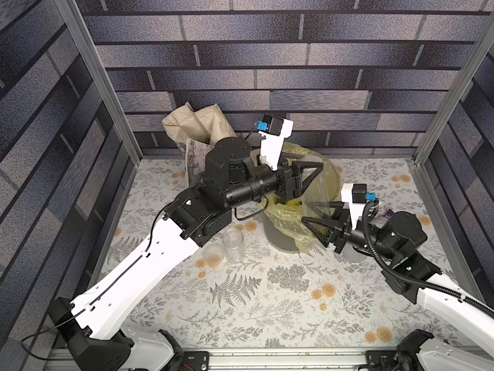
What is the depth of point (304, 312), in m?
0.845
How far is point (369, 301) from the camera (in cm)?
86.4
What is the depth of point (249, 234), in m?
1.007
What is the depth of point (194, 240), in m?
0.448
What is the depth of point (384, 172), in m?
1.188
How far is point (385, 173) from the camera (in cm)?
118.9
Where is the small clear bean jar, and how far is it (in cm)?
(235, 251), 93.9 cm
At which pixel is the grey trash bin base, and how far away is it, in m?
(285, 240), 0.719 m
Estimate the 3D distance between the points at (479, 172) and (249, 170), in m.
0.841
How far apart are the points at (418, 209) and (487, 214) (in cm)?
21.2
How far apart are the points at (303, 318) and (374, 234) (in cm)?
37.8
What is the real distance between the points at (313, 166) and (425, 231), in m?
0.677
